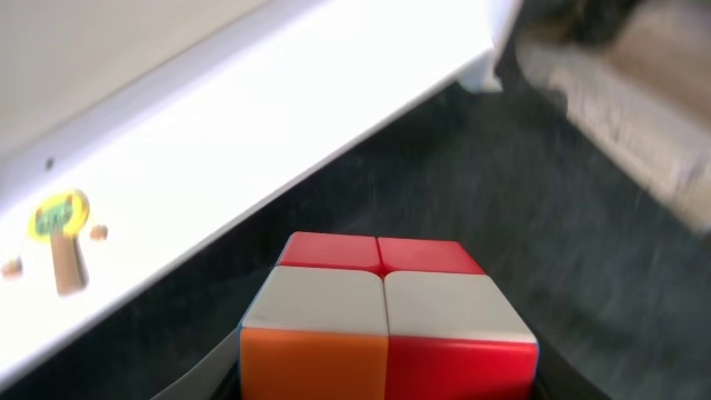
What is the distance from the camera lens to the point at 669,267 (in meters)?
0.336

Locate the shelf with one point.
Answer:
(223,133)

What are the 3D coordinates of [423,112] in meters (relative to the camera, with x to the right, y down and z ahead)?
(0.082, -0.105, 0.423)

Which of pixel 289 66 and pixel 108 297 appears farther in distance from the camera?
pixel 289 66

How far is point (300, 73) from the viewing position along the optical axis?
359 mm

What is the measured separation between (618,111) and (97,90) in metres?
0.538

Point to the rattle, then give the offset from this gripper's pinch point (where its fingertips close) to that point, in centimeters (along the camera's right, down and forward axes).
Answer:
[61,239], offset (-25.6, 0.1, 21.6)

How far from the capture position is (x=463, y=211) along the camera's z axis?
379 mm

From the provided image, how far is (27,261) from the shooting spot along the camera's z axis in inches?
12.45

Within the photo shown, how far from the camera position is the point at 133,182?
13.16 inches

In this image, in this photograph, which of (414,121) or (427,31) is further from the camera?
(414,121)

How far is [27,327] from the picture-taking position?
0.295 meters

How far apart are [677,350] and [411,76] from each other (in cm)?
33.5

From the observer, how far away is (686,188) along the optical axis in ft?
1.134

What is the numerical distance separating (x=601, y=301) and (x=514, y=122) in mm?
200

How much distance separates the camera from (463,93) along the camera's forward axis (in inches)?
16.71

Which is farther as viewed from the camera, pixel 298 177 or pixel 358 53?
pixel 358 53

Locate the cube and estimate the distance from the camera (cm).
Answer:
(382, 322), 7.1 cm

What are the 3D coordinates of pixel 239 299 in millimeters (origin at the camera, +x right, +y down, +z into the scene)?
(-117, 99, 374)

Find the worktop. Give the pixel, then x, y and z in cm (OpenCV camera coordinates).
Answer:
(578, 222), at (22.3, 1.9, 36.0)

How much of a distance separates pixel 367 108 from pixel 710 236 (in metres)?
0.344
